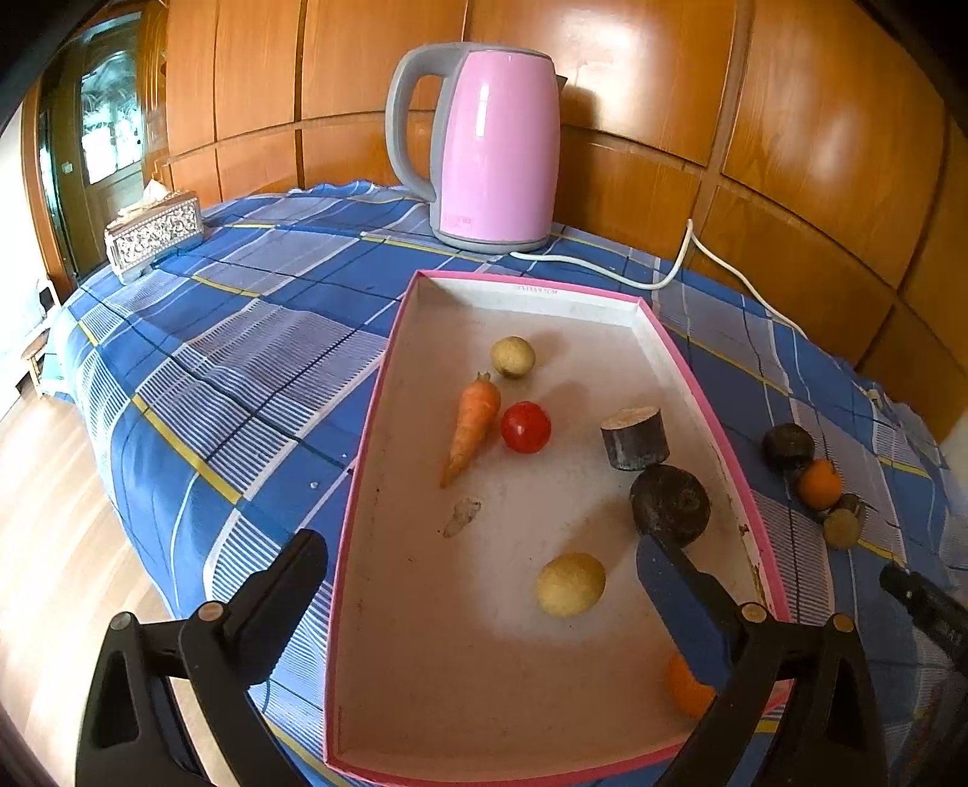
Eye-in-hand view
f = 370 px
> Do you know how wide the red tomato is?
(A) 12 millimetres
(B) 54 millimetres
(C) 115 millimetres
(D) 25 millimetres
(D)
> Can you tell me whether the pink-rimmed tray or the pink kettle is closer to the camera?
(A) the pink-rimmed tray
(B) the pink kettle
(A)
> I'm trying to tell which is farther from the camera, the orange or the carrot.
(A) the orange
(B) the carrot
(B)
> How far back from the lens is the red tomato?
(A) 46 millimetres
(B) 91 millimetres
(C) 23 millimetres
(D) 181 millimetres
(D)
